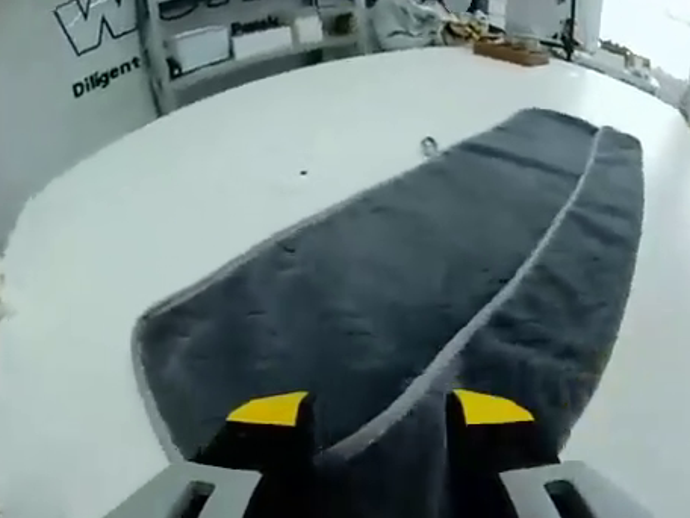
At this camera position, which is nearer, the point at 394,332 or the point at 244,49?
the point at 394,332

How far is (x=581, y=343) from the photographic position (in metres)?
0.16

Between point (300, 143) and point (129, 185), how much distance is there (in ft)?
0.89

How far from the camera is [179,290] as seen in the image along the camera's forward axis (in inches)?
9.20

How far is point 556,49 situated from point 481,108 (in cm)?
185.6

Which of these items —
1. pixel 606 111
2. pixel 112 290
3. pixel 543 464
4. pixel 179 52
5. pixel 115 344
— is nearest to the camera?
pixel 543 464

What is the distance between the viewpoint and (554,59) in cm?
121.6

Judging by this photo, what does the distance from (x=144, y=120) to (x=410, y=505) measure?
256.1 centimetres

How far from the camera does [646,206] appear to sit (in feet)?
0.86

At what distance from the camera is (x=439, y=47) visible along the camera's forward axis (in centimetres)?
115.1

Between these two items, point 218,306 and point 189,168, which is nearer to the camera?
point 218,306

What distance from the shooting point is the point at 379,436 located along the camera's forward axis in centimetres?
13.6

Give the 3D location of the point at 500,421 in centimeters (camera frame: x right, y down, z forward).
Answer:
(4.7, 5.2, 8.3)

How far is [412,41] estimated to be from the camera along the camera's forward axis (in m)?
1.28

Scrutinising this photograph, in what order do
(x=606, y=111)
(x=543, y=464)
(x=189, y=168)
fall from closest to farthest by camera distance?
1. (x=543, y=464)
2. (x=189, y=168)
3. (x=606, y=111)

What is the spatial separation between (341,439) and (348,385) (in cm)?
3.1

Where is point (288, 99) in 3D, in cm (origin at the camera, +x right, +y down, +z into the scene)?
(-12.2, -32.2, 59.0)

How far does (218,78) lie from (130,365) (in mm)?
2380

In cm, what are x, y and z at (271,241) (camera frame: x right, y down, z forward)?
(-5.8, -1.4, 24.9)

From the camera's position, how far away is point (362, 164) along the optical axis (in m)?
0.35

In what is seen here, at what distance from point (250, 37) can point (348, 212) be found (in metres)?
2.17

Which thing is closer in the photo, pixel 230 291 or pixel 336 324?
pixel 336 324

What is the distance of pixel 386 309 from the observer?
0.637 ft
